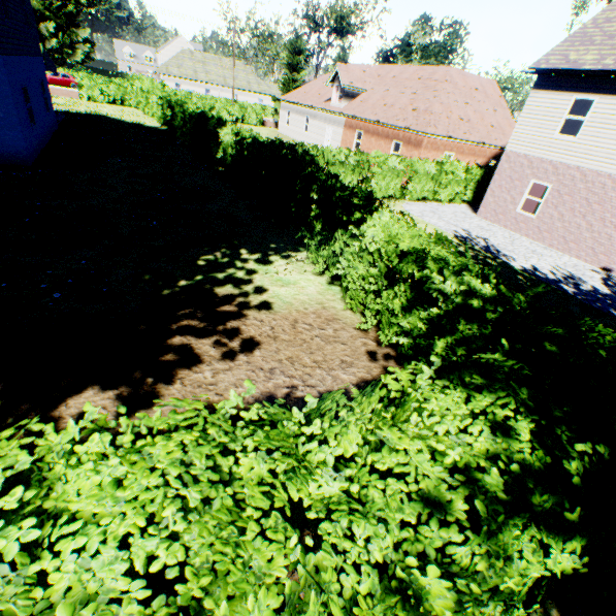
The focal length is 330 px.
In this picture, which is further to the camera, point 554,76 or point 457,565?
point 554,76

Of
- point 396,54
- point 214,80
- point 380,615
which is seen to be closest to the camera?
point 380,615

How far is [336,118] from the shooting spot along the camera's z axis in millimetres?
30004

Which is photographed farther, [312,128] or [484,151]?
[312,128]

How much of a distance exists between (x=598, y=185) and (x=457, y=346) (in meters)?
14.5

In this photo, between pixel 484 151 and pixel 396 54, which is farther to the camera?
pixel 396 54

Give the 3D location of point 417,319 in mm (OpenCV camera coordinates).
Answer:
(1893, 195, 5679)

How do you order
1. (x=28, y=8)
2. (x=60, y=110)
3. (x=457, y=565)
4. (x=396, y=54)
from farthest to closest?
1. (x=396, y=54)
2. (x=60, y=110)
3. (x=28, y=8)
4. (x=457, y=565)

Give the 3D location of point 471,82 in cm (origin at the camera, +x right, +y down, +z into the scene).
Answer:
(1273, -1763, 2570)

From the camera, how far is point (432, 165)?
18462 millimetres

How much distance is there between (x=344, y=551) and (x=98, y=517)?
9.23 ft

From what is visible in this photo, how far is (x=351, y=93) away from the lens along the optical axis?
29.2 metres

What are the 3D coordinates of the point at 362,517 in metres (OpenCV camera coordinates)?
(0.31, 1.17, 1.84)

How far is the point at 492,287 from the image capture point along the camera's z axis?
198 inches

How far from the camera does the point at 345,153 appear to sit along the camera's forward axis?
15.6m

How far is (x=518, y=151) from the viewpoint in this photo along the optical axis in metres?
16.5

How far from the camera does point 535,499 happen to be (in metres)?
2.07

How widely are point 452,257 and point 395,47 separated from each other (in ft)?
146

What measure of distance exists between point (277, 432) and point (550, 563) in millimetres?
1924

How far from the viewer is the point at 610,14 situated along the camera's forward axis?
1509 cm

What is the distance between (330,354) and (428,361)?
5.86ft

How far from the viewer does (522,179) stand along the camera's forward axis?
54.1ft

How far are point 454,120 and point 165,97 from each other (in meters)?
21.7
